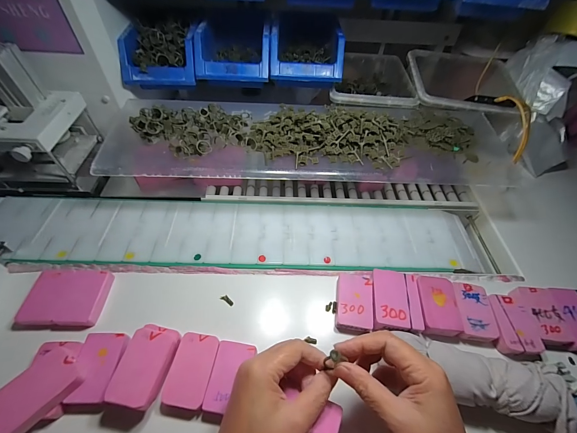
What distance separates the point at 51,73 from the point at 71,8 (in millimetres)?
114

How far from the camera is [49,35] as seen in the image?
410 mm

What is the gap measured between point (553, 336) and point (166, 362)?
18.30 inches

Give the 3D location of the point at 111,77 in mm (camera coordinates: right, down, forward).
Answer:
(-298, -234, 462)

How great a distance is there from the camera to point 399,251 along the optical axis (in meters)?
0.421

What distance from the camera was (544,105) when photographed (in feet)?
1.612

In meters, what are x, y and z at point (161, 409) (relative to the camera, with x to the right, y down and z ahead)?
(-0.135, 0.206, 0.294)

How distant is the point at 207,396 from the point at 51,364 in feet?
0.538

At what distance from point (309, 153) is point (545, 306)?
14.86 inches

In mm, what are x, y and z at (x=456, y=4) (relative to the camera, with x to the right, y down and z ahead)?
(250, -315, 407)

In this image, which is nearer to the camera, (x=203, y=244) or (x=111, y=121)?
(x=203, y=244)

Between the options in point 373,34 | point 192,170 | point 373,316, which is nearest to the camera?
point 373,316

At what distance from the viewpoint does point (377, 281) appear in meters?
0.375

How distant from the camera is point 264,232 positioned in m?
0.430

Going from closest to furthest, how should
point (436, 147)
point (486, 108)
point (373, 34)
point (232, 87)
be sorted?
1. point (436, 147)
2. point (486, 108)
3. point (373, 34)
4. point (232, 87)

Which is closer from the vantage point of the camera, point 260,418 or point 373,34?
point 260,418

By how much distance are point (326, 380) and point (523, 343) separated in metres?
0.267

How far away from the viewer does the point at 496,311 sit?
0.356 meters

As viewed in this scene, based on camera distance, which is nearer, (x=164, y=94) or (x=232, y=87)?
(x=164, y=94)

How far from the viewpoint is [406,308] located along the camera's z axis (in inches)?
13.74

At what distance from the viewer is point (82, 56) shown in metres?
0.433

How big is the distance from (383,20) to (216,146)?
1.485 feet

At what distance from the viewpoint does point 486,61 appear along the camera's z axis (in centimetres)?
54.7
